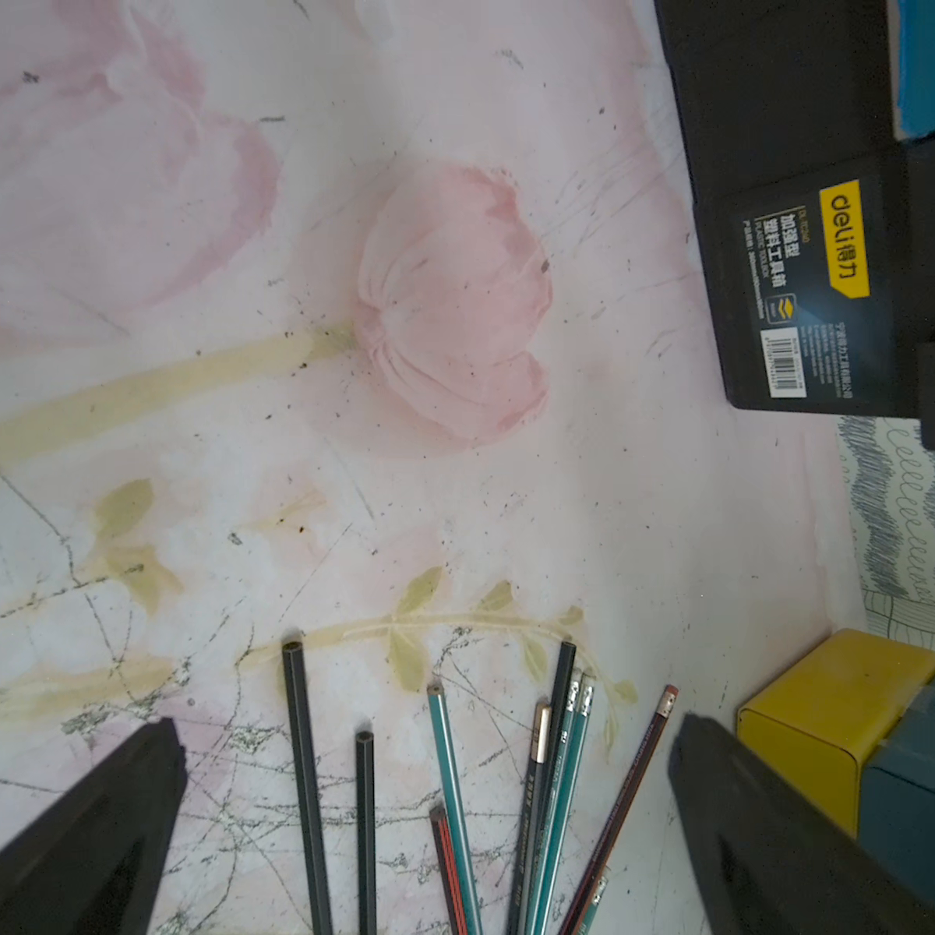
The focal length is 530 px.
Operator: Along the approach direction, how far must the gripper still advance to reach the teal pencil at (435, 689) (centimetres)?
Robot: 9.5 centimetres
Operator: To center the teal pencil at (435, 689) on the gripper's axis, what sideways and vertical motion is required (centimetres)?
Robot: right: 0.3 centimetres and down: 9.7 centimetres
